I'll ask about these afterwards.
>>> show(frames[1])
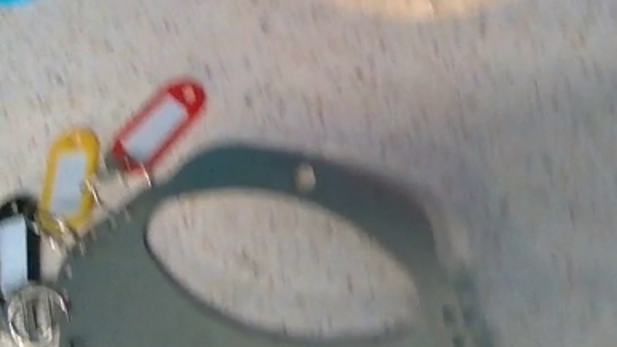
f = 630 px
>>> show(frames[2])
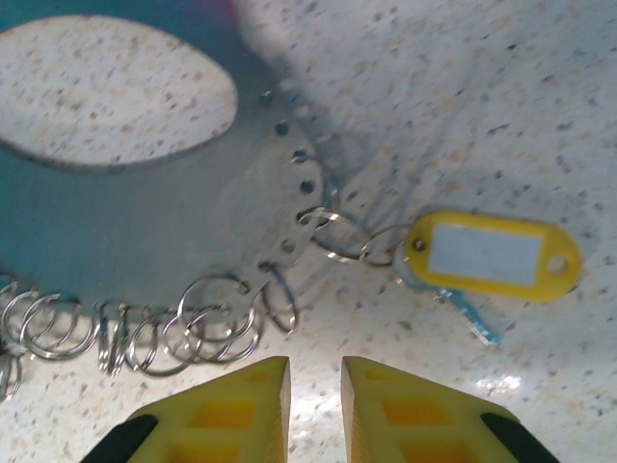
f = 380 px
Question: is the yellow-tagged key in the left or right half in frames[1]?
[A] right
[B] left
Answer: B

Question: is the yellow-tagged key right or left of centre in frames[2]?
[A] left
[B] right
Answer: B

